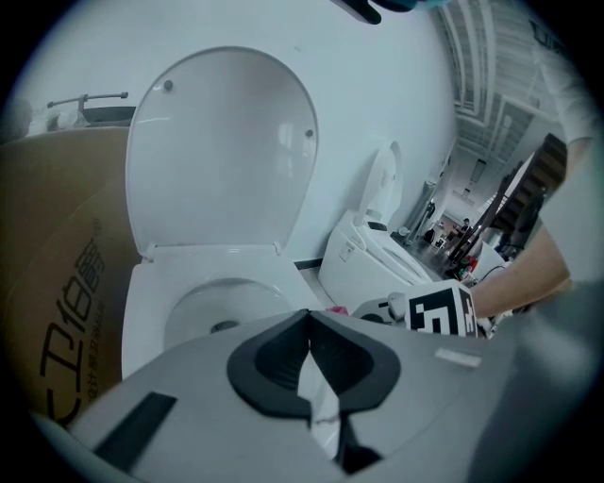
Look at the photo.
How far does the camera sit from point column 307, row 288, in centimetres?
34.1 cm.

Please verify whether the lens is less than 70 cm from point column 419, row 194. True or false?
False.

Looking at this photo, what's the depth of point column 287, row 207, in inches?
13.7 in.

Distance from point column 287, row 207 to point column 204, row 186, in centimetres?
19.1 cm.

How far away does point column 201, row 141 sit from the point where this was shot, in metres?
0.181 m.

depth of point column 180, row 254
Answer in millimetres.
240 mm.

